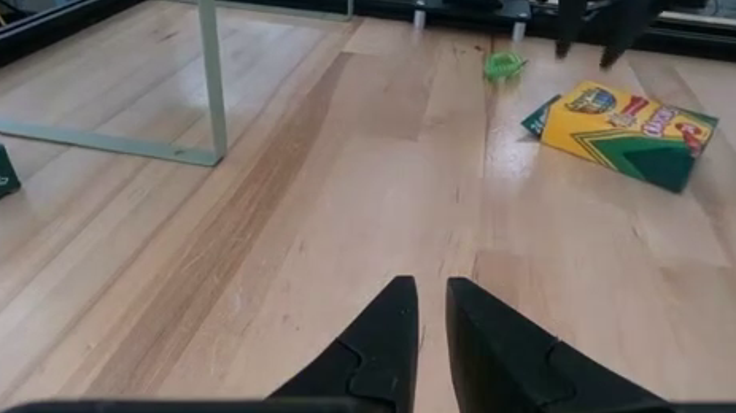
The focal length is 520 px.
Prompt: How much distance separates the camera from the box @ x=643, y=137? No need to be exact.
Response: approx. 322 millimeters

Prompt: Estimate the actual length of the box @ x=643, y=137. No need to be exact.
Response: approx. 100 millimeters

